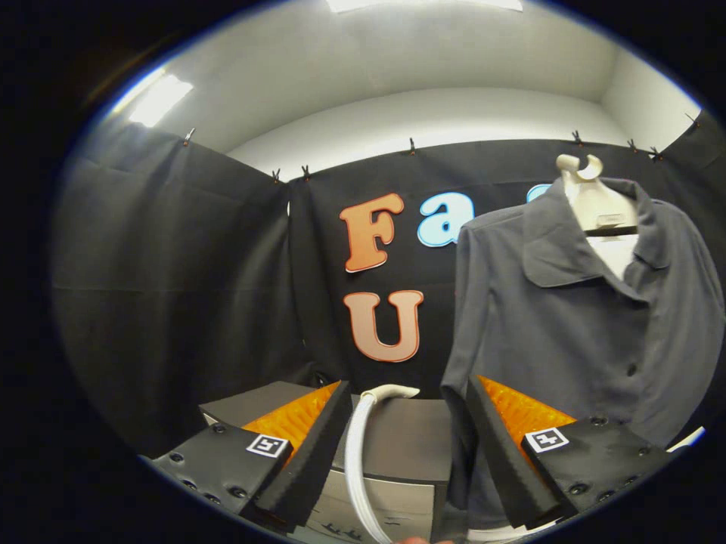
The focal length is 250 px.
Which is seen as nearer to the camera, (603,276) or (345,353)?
(603,276)

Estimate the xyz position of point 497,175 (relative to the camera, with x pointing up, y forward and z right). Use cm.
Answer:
(48.2, 86.1, 54.7)

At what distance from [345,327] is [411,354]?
1.052 ft

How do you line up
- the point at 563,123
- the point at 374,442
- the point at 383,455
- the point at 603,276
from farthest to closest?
the point at 563,123, the point at 374,442, the point at 383,455, the point at 603,276

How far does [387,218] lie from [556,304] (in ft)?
2.98

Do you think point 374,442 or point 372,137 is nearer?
point 374,442

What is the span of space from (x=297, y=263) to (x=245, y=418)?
89.1 centimetres

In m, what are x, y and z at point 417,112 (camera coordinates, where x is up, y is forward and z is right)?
(1.203, 1.276, 0.292)

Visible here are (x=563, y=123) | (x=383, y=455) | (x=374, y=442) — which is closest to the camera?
(x=383, y=455)

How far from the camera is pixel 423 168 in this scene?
104.1 cm

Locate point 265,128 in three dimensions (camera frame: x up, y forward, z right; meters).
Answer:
(1.571, 1.883, -1.023)

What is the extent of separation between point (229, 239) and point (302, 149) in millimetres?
1094

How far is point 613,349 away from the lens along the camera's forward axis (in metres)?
0.15

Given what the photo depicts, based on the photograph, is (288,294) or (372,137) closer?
(288,294)

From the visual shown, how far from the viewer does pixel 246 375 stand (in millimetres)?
796

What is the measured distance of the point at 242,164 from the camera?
1.03 metres

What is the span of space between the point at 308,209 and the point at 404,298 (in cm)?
73.6

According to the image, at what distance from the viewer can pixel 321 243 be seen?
117.8 centimetres

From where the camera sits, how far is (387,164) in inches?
44.47

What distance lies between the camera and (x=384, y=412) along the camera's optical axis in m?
0.45

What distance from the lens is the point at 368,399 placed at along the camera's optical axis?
1.348 ft

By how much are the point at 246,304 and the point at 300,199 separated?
28.04 inches

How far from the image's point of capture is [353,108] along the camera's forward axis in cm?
153.4
